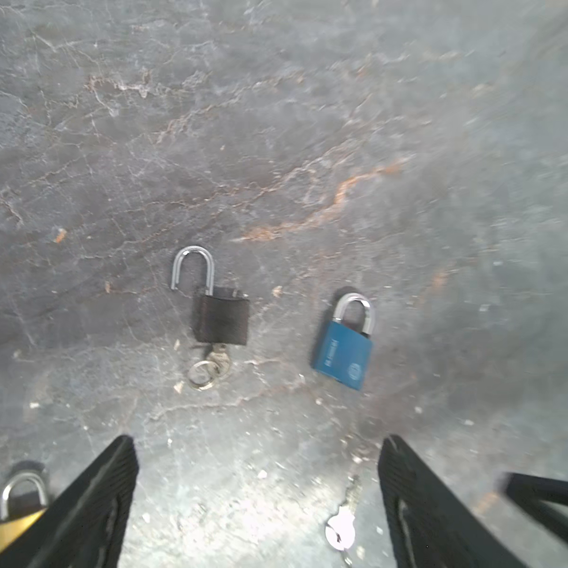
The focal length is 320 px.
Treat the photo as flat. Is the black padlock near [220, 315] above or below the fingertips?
In the photo, the black padlock near [220, 315] is above the fingertips.
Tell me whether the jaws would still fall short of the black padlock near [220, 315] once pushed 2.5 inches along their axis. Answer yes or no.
Yes
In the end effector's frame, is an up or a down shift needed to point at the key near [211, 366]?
For pointing at the key near [211, 366], the required vertical shift in the gripper frame is down.
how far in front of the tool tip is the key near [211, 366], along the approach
Approximately 3.8 inches.
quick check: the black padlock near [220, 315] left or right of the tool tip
Left!
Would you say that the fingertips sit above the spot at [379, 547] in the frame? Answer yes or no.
Yes.
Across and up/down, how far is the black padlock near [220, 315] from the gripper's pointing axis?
It's 0.8 inches left and 1.0 inches down in the gripper's frame.
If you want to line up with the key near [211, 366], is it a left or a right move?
Left, I think.
